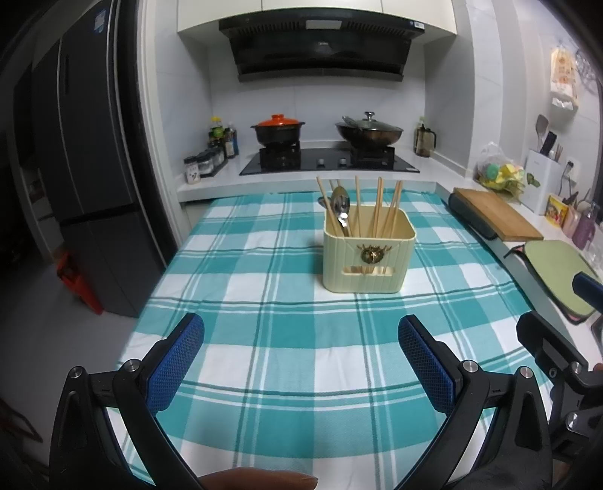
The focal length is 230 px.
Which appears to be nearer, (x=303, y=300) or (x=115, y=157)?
(x=303, y=300)

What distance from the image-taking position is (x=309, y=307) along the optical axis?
1.349 ft

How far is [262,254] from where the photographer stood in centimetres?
54.4

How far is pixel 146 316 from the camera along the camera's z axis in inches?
15.33

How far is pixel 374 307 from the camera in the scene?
40.0 centimetres

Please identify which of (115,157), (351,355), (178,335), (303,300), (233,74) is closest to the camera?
(178,335)

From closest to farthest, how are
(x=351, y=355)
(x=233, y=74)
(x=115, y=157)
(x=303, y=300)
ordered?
(x=351, y=355)
(x=303, y=300)
(x=115, y=157)
(x=233, y=74)

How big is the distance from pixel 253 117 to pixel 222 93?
0.817ft

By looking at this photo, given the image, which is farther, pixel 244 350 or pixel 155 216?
pixel 155 216

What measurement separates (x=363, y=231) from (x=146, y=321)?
0.492 meters

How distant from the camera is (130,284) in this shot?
100.6cm

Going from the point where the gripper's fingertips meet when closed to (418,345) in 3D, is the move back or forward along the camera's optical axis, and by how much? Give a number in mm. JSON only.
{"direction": "back", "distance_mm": 43}

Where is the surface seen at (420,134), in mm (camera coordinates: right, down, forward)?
(685, -651, 1072)

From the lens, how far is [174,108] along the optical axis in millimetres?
713

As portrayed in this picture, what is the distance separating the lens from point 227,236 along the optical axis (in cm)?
61.7

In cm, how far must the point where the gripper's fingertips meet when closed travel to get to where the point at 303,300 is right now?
30.0

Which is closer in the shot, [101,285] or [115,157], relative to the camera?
[115,157]

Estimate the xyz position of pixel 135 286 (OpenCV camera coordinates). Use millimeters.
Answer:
(-873, 193, 1007)

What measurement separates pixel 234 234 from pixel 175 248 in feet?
1.310

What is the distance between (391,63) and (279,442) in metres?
1.417

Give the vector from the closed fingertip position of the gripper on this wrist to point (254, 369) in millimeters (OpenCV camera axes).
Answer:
(-67, 144, 181)

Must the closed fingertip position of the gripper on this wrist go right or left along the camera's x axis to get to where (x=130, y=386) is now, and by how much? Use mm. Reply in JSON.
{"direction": "left", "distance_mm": 53}

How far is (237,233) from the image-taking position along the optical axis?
0.630 metres

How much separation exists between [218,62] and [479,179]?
147.9cm

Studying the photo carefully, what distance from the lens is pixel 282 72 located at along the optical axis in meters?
0.996

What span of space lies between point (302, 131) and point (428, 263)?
1.070 m

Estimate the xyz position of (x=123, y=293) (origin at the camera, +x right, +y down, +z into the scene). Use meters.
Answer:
(-1.025, 0.254, 1.052)
